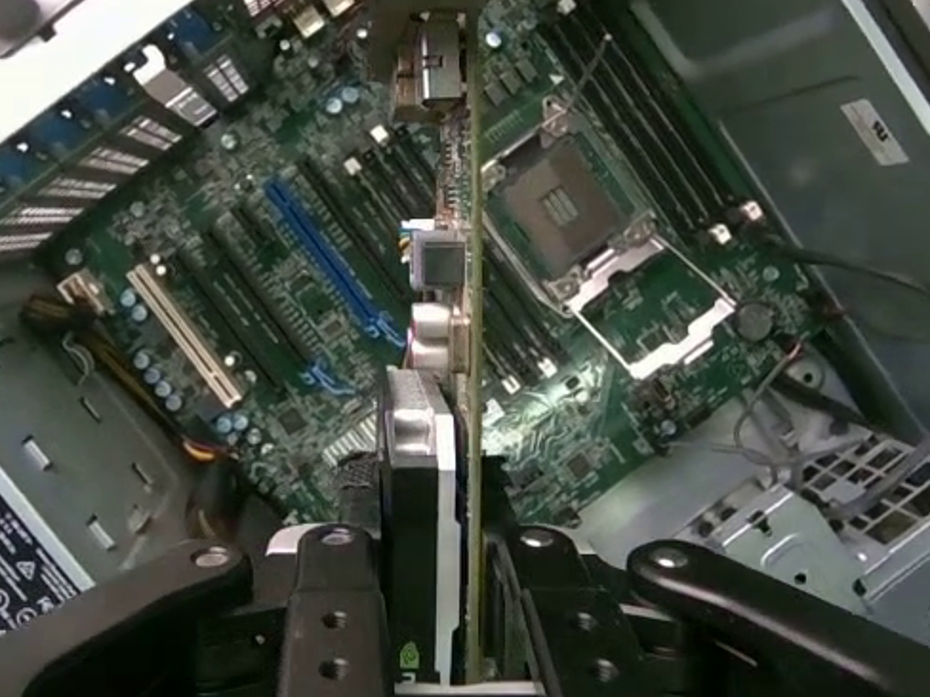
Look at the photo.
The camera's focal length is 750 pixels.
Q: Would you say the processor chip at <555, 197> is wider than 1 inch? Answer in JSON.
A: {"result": true}
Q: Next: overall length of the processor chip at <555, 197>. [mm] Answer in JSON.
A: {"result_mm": 66}
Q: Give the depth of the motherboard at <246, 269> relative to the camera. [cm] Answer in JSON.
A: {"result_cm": 39.3}
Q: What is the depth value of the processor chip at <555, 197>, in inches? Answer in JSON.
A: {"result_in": 15.7}
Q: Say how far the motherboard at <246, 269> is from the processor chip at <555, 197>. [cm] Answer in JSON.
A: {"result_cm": 16.7}
